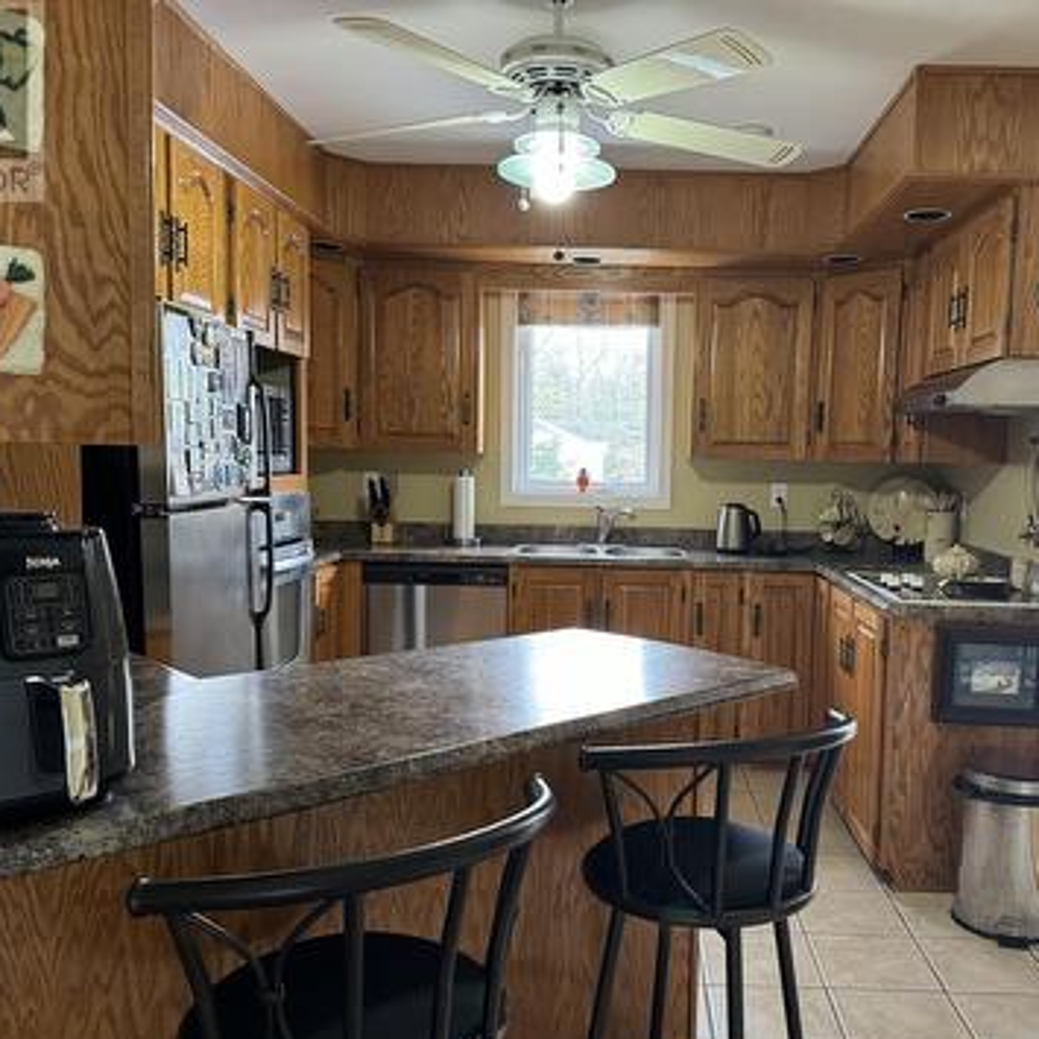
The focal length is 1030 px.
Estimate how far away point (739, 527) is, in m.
4.77
